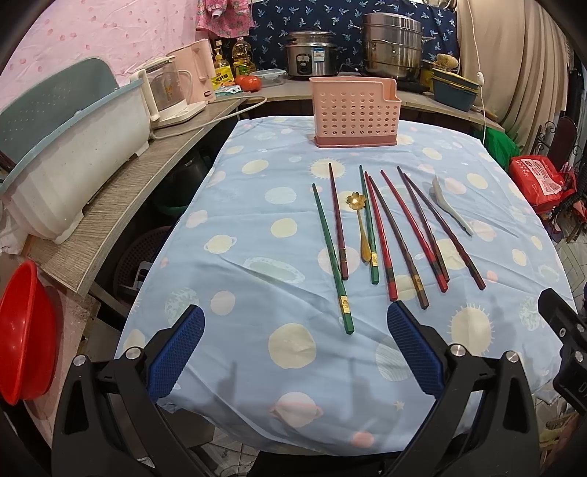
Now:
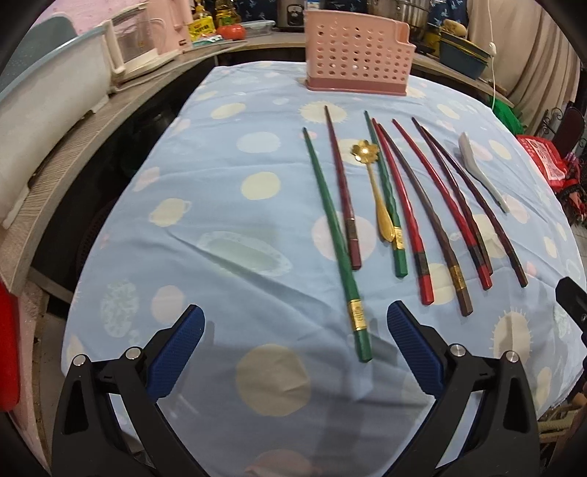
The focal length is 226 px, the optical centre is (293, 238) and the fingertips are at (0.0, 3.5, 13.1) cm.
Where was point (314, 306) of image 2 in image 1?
[318, 300]
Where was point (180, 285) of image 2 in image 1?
[231, 290]
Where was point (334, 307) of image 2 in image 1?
[330, 301]
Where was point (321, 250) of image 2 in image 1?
[323, 268]
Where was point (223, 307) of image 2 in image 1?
[259, 302]
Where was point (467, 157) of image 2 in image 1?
[438, 196]
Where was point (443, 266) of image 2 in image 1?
[407, 276]
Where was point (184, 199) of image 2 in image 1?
[230, 235]
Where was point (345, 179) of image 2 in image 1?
[340, 223]
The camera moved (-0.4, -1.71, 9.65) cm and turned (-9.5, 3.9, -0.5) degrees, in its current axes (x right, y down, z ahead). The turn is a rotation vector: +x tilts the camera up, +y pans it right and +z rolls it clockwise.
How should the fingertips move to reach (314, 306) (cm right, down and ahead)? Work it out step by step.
Match in image 1: (318, 300)
Lens distortion: small
Corrected for the turn = (318, 300) rotated by (9.5, -3.9, 0.5) degrees = (302, 261)
Disparity in y = 261 - 306 = -45 px
Pixels from centre = 261 - 238 = 23 px
Depth = (focal length · move down - pixels from centre · move ahead) / disparity = (226 · (-1.71) - 23 · 9.65) / (-45) = (-386.46 - 221.95) / (-45) = -608.41 / (-45) = 13.5 cm
Right of the camera = (x - centre x) · depth / focal length = (314 - 293) · 13.5 / 226 = 1.3 cm
Down from the camera = (y - centre y) · depth / focal length = (306 - 238) · 13.5 / 226 = 4.1 cm
From the fingertips = (right, down, depth) - fingertips = (1.3, 4.1, 13.5) - (0.0, 3.5, 13.1) = (1.3, 0.6, 0.4) cm
Is that point where the fingertips would close? yes
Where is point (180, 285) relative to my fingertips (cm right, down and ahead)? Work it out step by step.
Match in image 1: (231, 290)
Lens distortion: too large to triangulate
Estimated depth ≈ 14.8 cm
Right of the camera ≈ -8.3 cm
Down from the camera ≈ 3.5 cm
From the fingertips = (right, down, depth) - fingertips = (-8.3, 3.5, 14.8) - (0.0, 3.5, 13.1) = (-8.3, 0.0, 1.7) cm
Is that point where the fingertips would close? no
